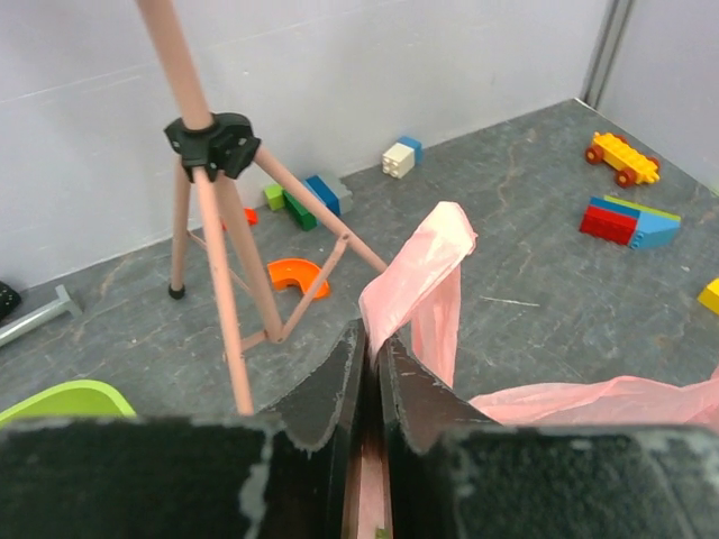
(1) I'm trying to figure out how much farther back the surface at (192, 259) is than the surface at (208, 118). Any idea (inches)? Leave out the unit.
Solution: 13
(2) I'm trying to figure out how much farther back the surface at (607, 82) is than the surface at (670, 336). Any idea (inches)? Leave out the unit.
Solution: 12
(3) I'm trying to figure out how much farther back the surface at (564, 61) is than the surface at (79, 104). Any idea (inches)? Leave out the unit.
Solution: 10
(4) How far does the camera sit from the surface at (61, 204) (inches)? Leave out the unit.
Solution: 24
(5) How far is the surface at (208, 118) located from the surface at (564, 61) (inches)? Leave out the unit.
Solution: 27
